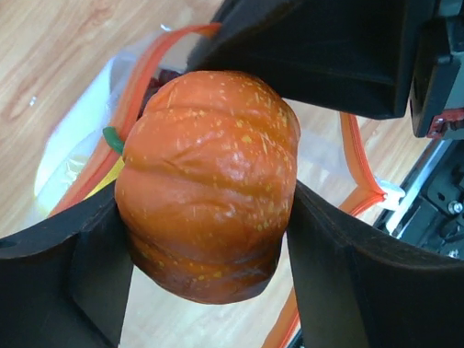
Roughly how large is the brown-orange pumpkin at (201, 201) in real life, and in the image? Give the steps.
Real size ≈ 7.1 cm
Edge pixels: (181, 296), (231, 71)
Size in the image = √((231 − 181)² + (296 − 71)²) = 230 px
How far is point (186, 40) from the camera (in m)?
0.135
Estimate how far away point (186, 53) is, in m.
0.138
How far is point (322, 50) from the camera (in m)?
0.108
